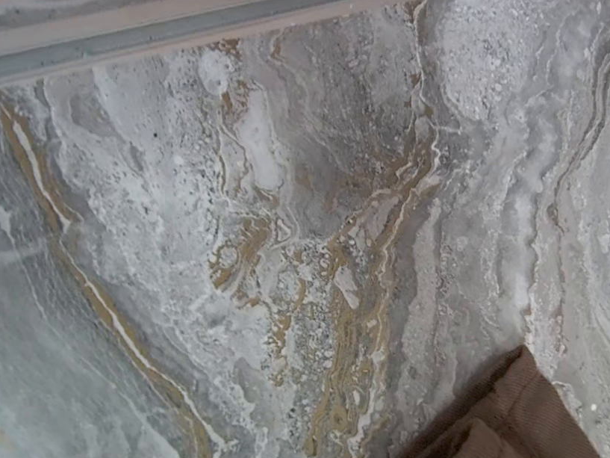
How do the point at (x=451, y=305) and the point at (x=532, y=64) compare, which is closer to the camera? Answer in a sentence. The point at (x=451, y=305) and the point at (x=532, y=64) differ in depth, and the closer of them is the point at (x=451, y=305).
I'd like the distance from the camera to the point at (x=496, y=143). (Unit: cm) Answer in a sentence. The point at (x=496, y=143) has a depth from the camera of 24.0 centimeters.
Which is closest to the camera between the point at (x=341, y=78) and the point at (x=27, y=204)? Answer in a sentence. Measured from the camera, the closer of the point at (x=341, y=78) and the point at (x=27, y=204) is the point at (x=27, y=204).
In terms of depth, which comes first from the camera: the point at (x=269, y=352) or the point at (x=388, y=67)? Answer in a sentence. Between the point at (x=388, y=67) and the point at (x=269, y=352), the nearer to the camera turns out to be the point at (x=269, y=352).
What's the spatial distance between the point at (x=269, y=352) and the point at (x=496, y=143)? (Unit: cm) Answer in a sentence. The actual distance between the point at (x=269, y=352) and the point at (x=496, y=143) is close to 14.4 centimeters.
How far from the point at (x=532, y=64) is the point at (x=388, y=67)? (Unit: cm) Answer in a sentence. The direct distance between the point at (x=388, y=67) and the point at (x=532, y=64) works out to 8.4 centimeters.
